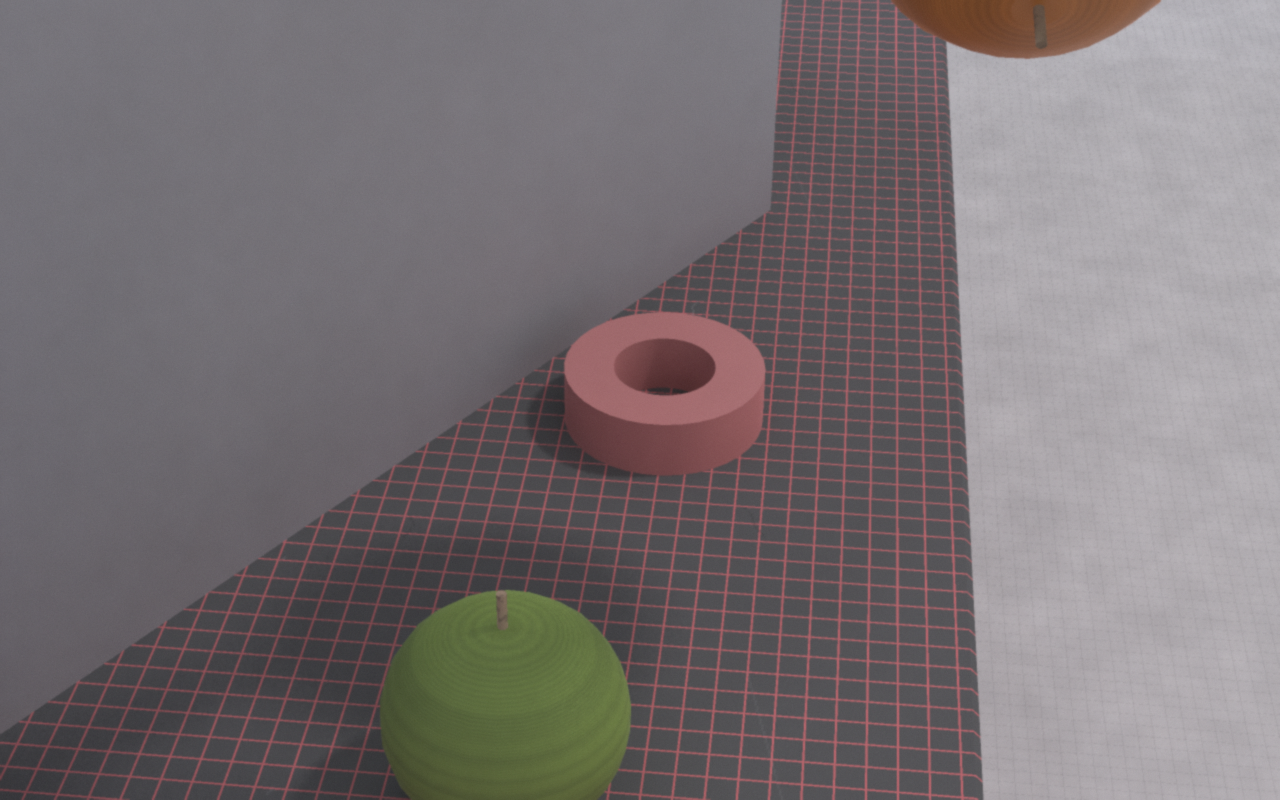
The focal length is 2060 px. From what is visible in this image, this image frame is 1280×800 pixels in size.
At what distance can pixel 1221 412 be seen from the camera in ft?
5.972

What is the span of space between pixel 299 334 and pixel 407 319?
0.150ft

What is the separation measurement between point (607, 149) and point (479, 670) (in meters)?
0.237

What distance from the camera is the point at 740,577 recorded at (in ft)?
1.938

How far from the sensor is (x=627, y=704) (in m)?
0.498

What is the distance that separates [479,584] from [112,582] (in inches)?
4.02

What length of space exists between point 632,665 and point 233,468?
4.86 inches

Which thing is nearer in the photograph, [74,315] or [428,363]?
[74,315]

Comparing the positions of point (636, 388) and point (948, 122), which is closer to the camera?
point (636, 388)

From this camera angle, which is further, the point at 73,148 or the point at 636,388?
the point at 636,388

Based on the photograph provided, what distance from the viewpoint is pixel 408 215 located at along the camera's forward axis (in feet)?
1.948

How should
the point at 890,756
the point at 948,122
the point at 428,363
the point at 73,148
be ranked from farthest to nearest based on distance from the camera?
1. the point at 948,122
2. the point at 428,363
3. the point at 890,756
4. the point at 73,148

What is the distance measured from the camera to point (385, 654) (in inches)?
22.14

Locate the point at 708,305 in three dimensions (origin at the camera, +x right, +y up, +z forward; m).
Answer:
(0.024, 0.033, 0.710)

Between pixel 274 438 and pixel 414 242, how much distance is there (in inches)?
2.78

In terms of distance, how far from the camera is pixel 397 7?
558mm

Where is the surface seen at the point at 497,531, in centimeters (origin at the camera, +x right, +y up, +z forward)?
(-4.2, -3.9, 60.7)

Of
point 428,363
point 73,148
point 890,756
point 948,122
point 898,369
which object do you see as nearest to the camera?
point 73,148

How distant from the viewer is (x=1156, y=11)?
2519mm

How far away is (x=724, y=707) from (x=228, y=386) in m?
0.159

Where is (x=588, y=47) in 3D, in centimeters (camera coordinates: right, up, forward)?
(-1.6, 10.9, 63.5)

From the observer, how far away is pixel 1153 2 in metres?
0.463

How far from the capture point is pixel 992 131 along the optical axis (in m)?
2.255
